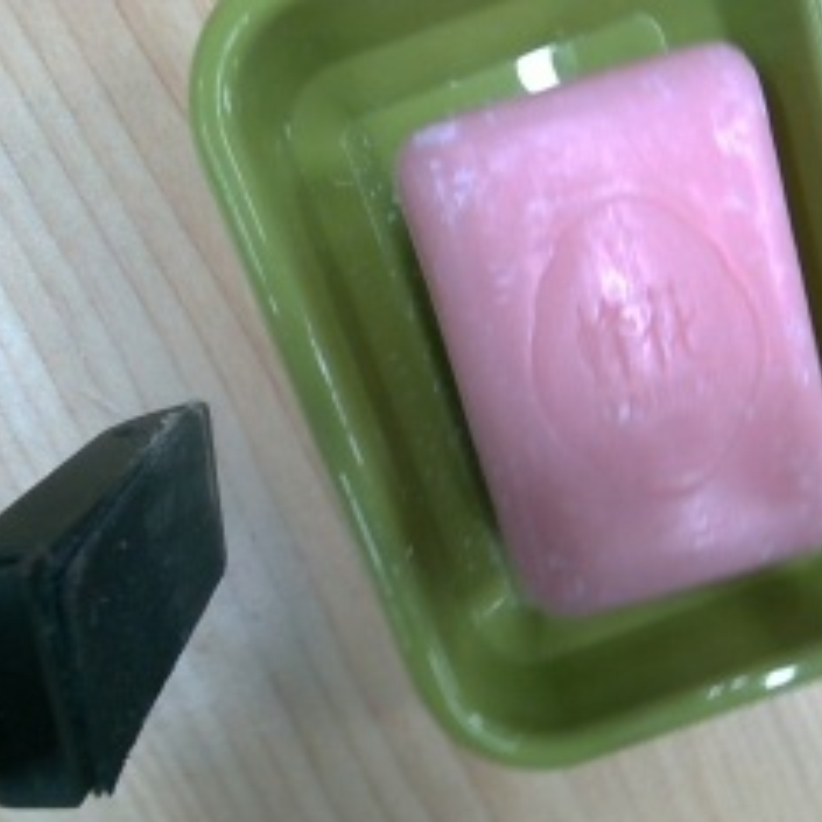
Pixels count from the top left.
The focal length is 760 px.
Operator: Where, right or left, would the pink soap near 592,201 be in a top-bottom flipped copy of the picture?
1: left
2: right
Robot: 2
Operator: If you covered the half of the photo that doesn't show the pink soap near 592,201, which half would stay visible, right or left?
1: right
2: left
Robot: 1
